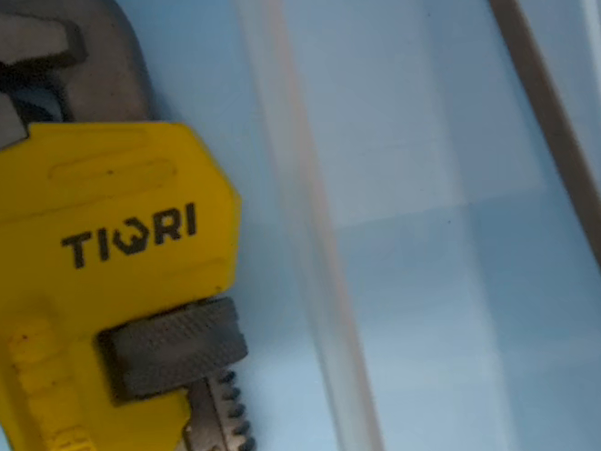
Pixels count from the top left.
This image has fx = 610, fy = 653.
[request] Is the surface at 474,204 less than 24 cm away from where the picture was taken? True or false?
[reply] True
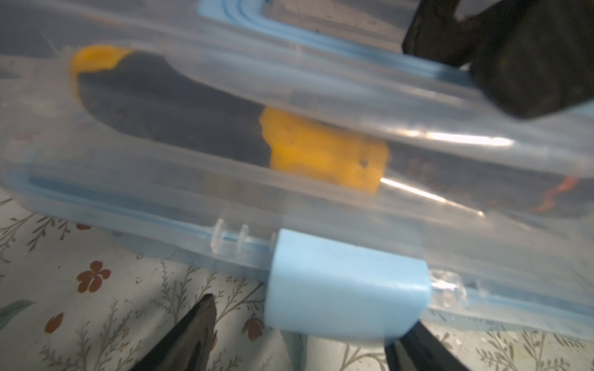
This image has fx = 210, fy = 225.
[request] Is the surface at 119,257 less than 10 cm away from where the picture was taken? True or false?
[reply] False
